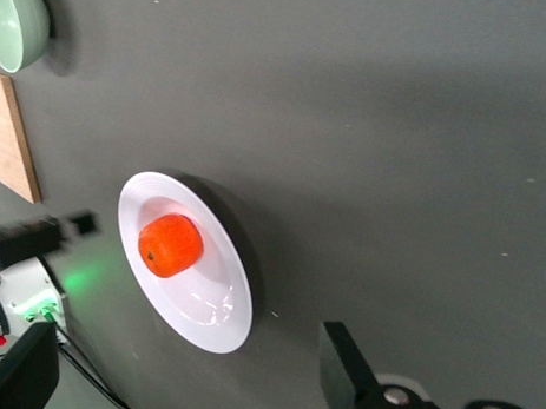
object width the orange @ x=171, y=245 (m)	0.07
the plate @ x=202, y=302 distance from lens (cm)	54
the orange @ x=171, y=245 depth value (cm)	48
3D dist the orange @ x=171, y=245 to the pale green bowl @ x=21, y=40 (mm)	312
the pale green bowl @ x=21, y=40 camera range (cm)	55
